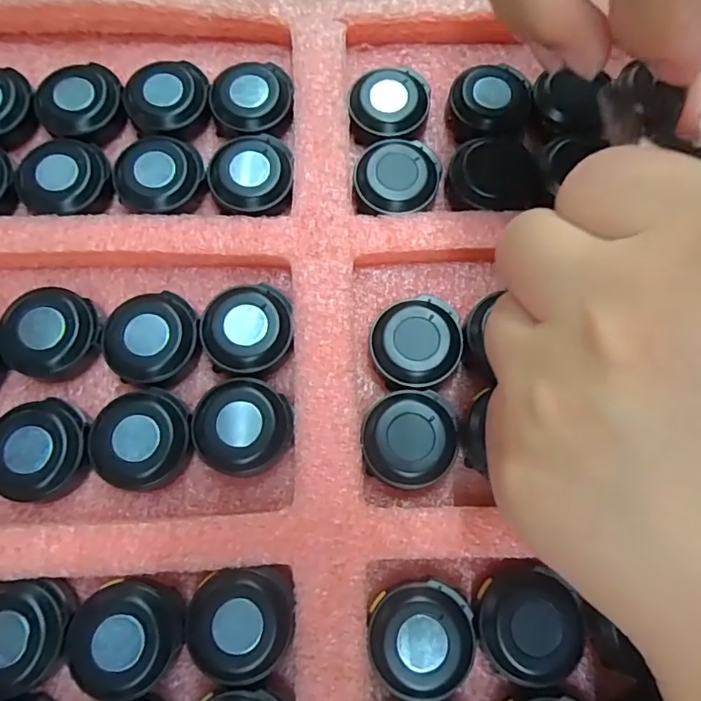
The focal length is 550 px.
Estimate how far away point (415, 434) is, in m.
0.165
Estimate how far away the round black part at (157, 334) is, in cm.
17.6
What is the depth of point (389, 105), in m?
0.197
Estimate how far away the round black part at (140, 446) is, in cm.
16.8
